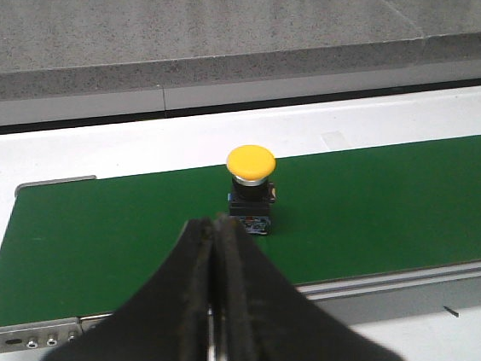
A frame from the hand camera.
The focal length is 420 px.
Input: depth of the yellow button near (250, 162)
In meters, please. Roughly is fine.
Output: 0.33
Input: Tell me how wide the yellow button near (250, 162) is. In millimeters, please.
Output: 37
